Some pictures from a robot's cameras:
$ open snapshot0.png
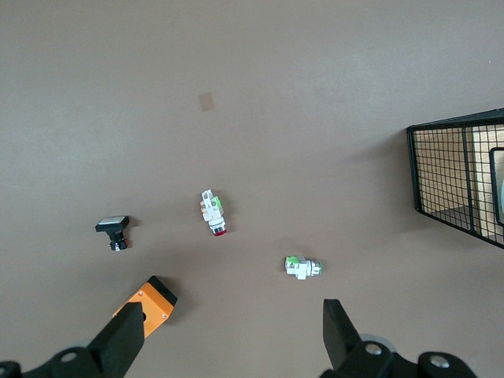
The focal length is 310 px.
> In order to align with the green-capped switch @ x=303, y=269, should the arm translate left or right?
right
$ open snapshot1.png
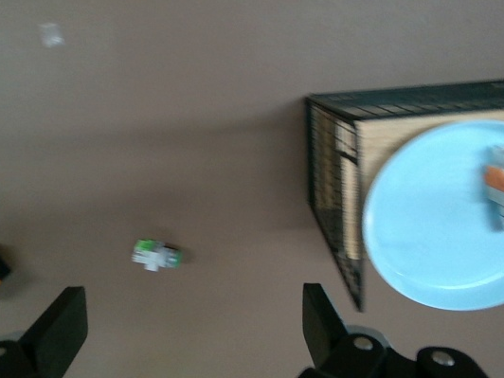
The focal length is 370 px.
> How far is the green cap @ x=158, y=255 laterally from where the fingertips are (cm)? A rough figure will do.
left 8 cm
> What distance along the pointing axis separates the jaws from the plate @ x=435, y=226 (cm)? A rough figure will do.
about 18 cm
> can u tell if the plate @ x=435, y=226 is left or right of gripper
right
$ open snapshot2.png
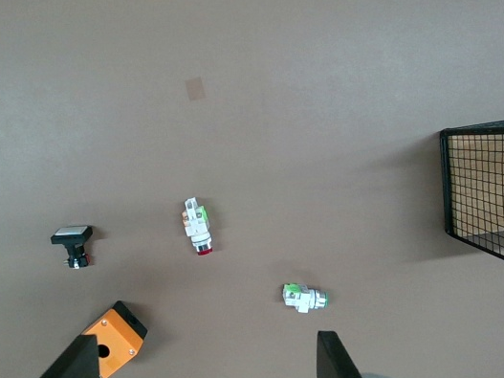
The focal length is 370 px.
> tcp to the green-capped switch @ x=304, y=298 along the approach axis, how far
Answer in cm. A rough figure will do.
about 37 cm
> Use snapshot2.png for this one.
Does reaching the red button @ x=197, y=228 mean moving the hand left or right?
left
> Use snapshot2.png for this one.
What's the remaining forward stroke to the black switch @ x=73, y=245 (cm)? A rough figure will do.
about 37 cm
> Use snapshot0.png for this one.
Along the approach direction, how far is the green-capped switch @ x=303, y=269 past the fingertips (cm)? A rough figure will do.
about 38 cm
